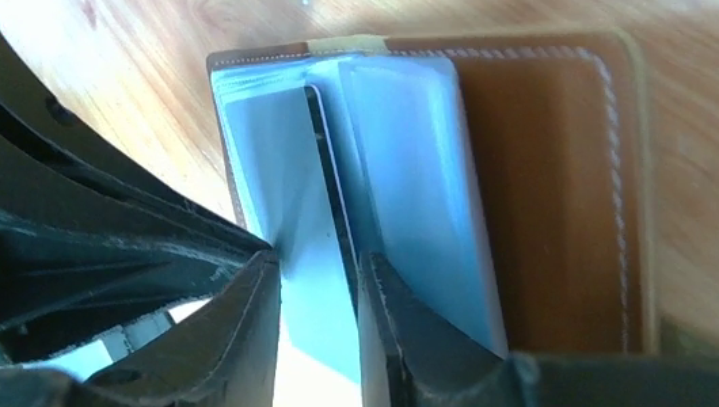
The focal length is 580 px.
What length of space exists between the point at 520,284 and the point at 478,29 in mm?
55

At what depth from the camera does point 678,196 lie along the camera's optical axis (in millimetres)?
104

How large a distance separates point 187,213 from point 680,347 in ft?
0.394

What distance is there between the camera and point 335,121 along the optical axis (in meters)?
0.145

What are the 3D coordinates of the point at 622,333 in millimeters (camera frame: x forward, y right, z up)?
(116, 50, -25)

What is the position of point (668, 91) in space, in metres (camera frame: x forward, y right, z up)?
(0.101, 0.052, 0.019)

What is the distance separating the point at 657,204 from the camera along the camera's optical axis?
0.107m

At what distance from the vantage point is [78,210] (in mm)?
130

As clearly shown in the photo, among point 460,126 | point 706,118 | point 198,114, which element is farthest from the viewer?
point 198,114

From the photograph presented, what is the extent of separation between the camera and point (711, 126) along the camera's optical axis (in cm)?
9.8

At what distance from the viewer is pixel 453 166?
12.1cm

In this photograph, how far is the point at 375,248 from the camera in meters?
0.147

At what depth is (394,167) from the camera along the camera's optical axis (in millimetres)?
134

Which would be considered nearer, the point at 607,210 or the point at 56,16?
the point at 607,210

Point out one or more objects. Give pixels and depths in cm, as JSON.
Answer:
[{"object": "brown cover", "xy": [548, 200], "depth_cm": 12.0}, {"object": "credit card", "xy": [330, 189], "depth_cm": 15.2}]

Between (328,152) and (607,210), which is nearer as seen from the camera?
(607,210)

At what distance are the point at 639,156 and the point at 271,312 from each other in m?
0.078

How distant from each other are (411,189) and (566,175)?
0.033 metres
